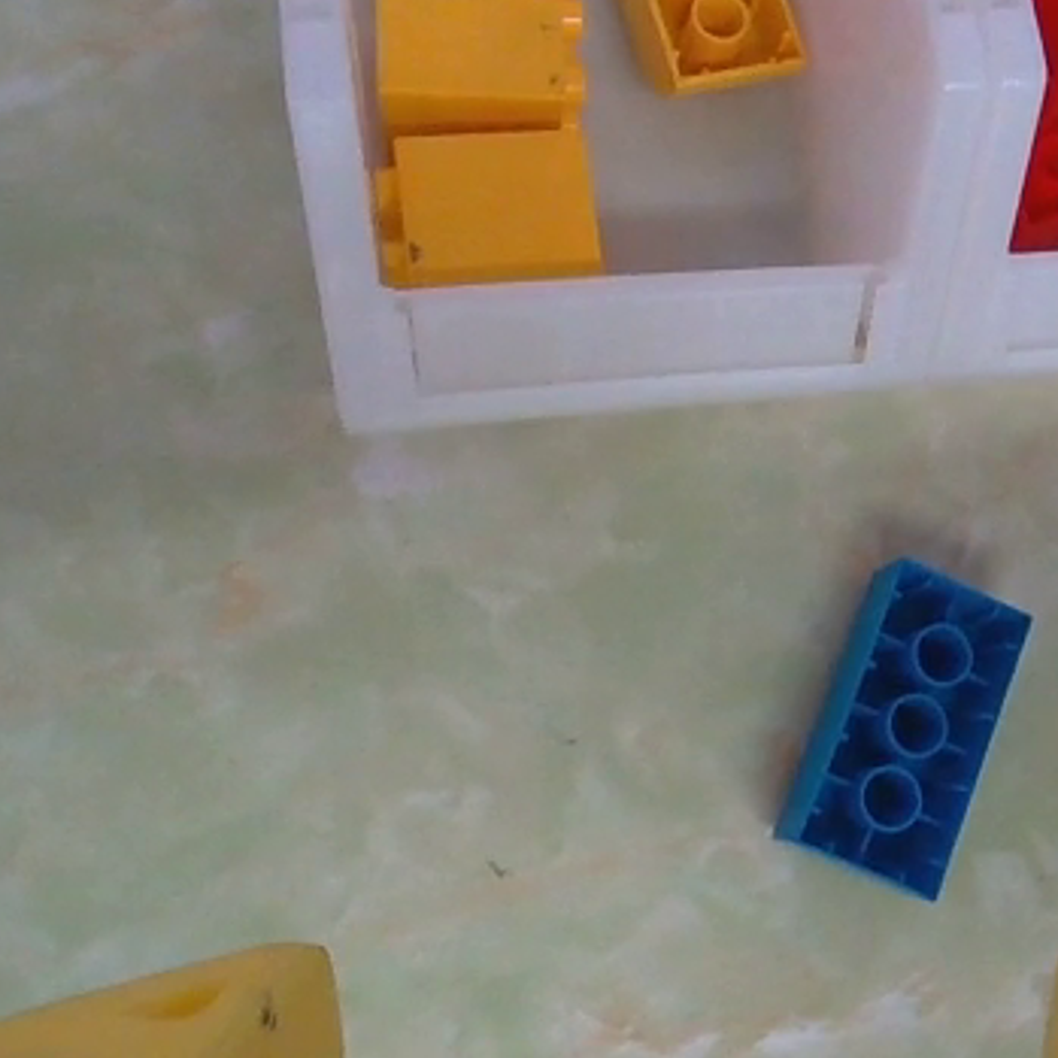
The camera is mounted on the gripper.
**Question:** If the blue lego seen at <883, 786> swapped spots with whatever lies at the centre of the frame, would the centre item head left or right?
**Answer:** right

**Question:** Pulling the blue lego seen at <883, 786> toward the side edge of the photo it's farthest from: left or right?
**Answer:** left

